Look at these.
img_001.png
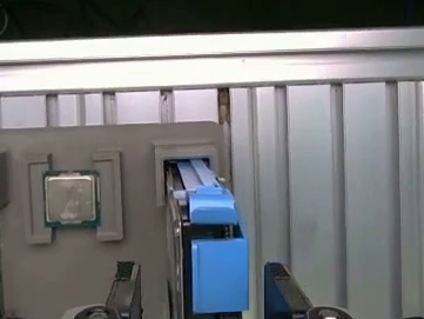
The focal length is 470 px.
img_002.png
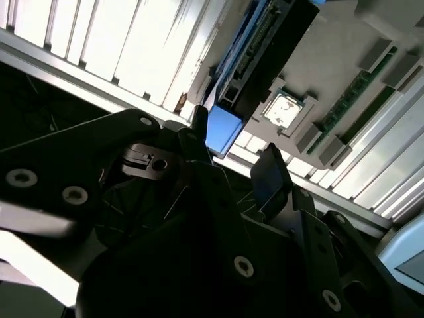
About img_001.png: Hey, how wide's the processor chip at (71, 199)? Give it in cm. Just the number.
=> 3.6
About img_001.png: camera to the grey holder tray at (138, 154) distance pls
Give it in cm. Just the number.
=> 31.5
